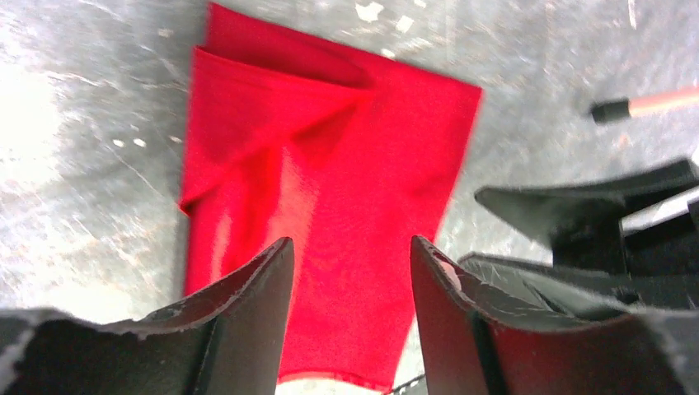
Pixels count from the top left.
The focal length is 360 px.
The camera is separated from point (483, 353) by 6.8 cm.
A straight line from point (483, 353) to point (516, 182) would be 27.2 cm long.
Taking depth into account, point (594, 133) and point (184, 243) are 36.6 cm apart.
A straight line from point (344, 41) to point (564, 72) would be 19.3 cm long.
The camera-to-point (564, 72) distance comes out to 26.9 cm.
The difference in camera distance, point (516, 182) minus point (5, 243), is 17.0 cm.
